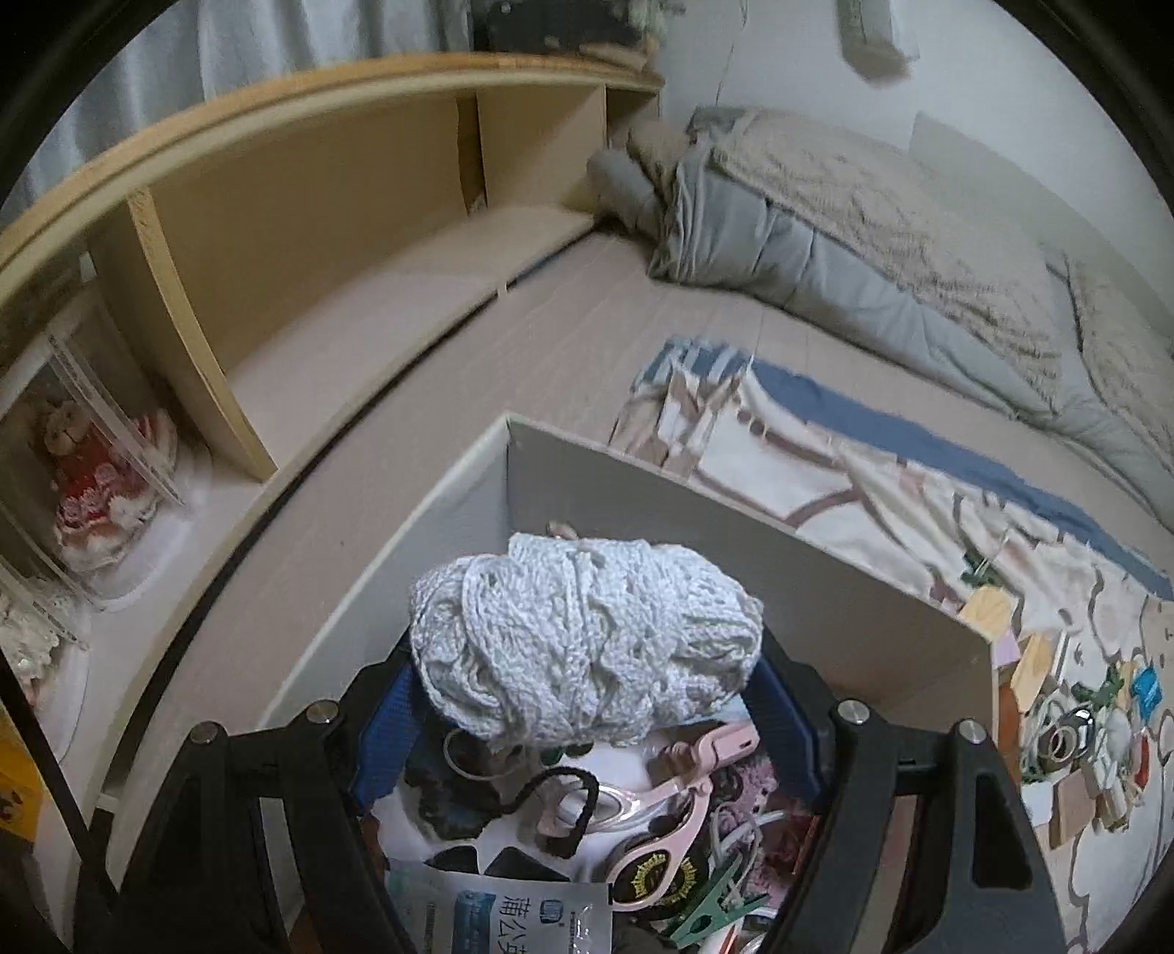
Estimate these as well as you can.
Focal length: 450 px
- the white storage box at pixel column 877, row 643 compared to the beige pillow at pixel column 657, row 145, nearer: white storage box
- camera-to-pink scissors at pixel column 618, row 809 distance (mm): 164
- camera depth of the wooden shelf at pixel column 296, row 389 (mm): 366
